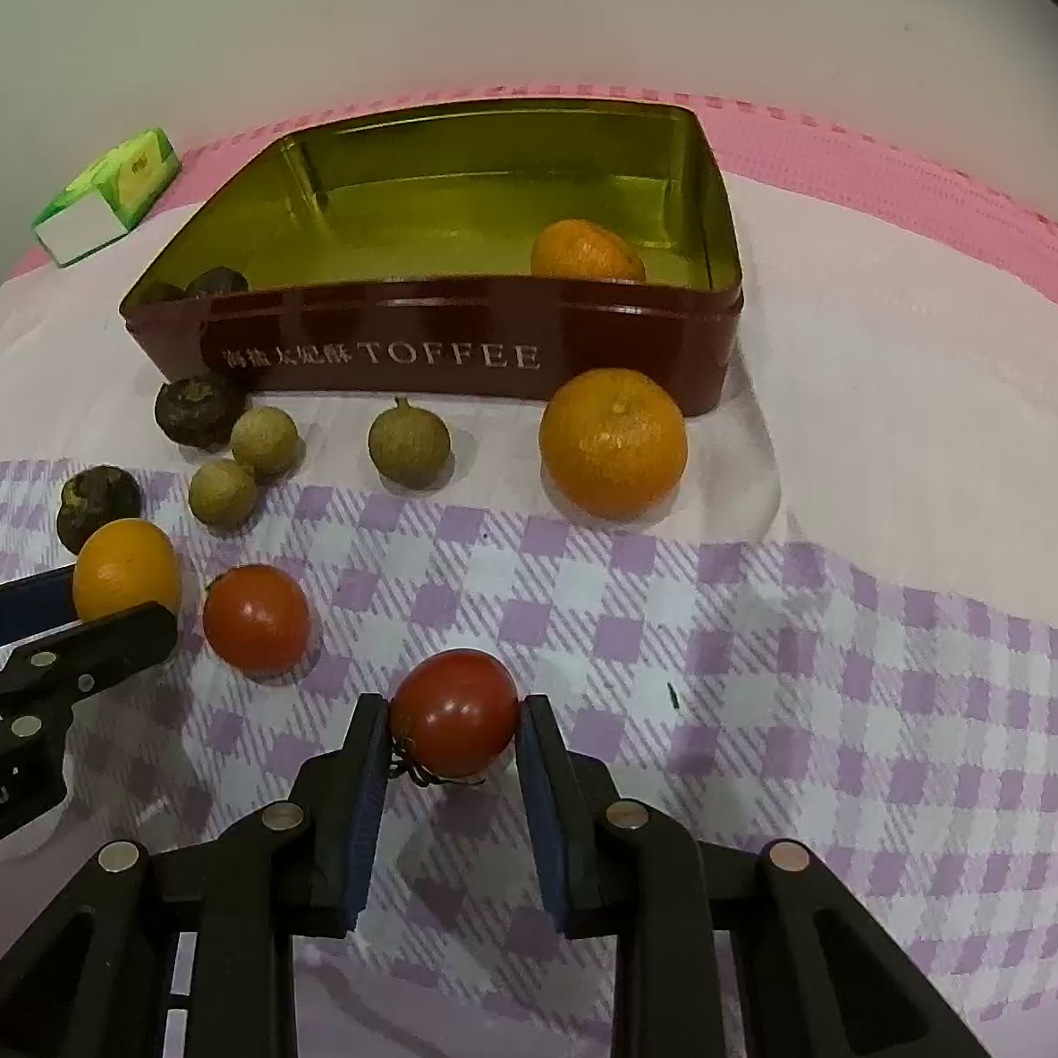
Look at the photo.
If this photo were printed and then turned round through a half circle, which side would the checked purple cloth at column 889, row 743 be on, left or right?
left
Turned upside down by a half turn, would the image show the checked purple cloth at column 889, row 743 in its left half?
yes
